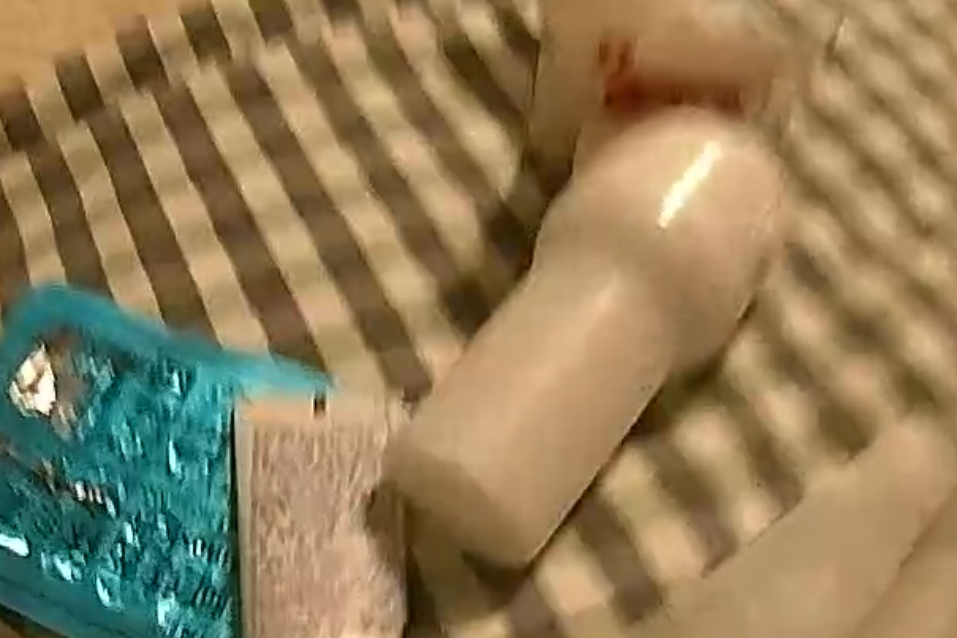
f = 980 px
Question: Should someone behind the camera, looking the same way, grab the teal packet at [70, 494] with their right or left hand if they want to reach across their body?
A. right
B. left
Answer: A

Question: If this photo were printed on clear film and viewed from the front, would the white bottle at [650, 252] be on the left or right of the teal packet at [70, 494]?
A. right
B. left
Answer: A

